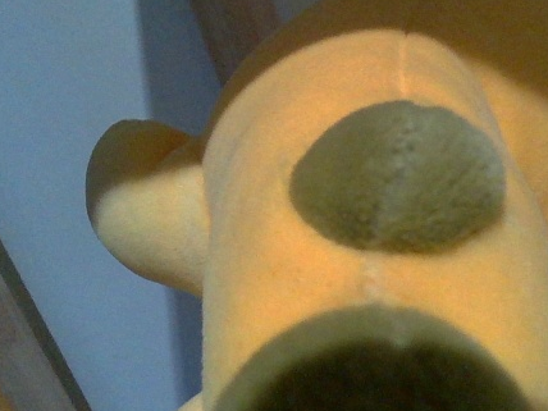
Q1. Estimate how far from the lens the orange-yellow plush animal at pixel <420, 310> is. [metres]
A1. 0.064

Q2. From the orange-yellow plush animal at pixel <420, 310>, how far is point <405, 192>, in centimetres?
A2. 1.5

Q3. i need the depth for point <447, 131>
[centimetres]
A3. 6.5

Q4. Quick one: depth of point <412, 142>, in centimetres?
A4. 6.4

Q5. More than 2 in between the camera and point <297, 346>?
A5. Yes

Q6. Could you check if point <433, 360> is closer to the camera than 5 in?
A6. Yes

